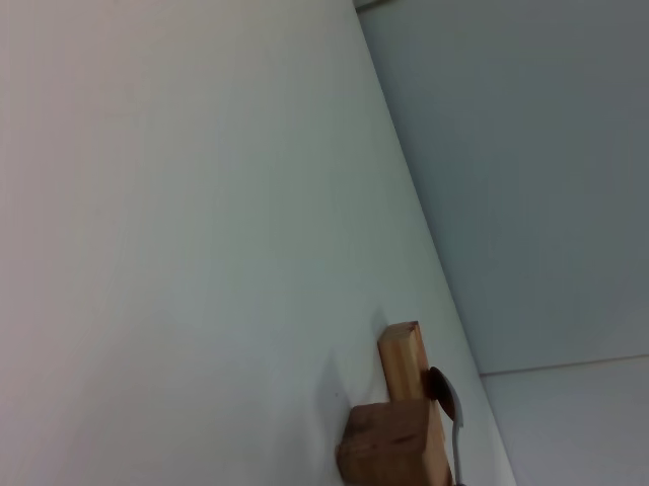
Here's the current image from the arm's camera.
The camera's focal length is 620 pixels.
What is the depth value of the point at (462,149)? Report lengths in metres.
0.467 metres
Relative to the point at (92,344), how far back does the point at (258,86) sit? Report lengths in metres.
0.098 metres
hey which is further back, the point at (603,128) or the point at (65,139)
The point at (603,128)
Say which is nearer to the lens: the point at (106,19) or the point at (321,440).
The point at (106,19)
